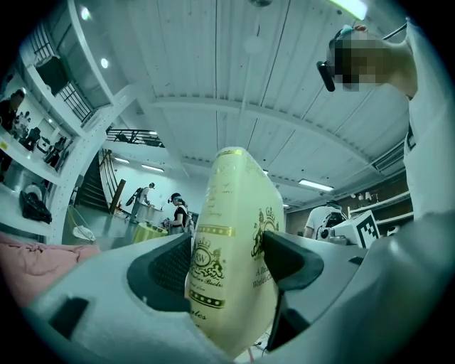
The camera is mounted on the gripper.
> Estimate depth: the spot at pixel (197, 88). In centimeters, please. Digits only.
133.6
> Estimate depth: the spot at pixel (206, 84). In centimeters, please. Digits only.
128.4
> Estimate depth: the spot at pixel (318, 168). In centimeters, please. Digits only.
236.0
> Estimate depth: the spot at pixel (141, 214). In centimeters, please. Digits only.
329.4
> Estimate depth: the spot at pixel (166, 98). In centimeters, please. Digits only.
148.6
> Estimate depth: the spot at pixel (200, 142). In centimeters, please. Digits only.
253.9
